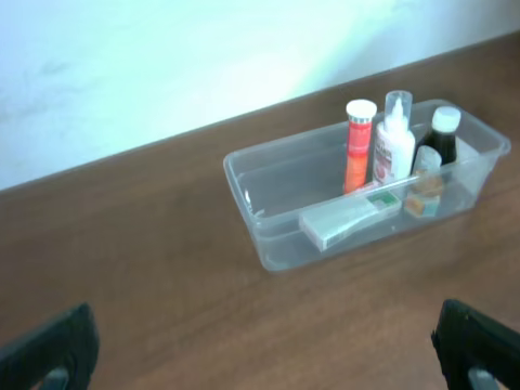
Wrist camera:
### How much farther forward along the gripper's axis is the container near 284,172 than the fingertips?
A. 901 mm
B. 376 mm
C. 582 mm
B.

### Left or right: which way must the jaws travel to line up with the container near 284,172?
A. right
B. left
A.

